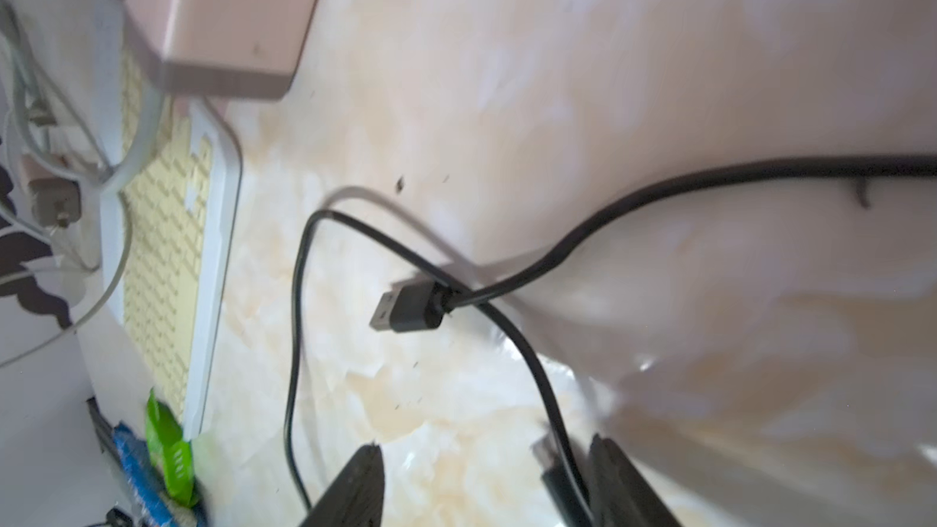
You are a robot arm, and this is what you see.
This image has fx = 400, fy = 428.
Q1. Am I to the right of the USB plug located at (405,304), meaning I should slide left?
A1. Yes.

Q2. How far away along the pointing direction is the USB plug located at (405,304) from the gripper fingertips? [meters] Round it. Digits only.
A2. 0.04

